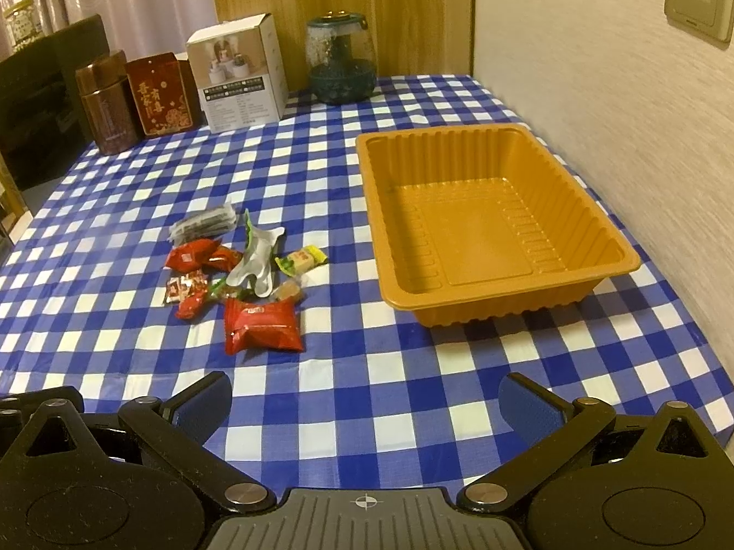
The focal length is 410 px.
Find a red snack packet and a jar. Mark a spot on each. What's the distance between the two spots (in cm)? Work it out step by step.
Red snack packet: at (267, 324), depth ≈ 32.7 cm
Jar: at (340, 55), depth ≈ 64.6 cm
Offset across the image ≈ 43.1 cm
Depth offset = 64.6 - 32.7 = 31.9 cm
Straight-line distance = √(offset across the image² + depth offset²) = √(43.1² + 31.9²) = 53.6 cm
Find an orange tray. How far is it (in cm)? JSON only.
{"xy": [480, 226], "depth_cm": 43.3}
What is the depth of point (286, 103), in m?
0.742
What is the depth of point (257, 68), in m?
0.608
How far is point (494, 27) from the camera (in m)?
0.641
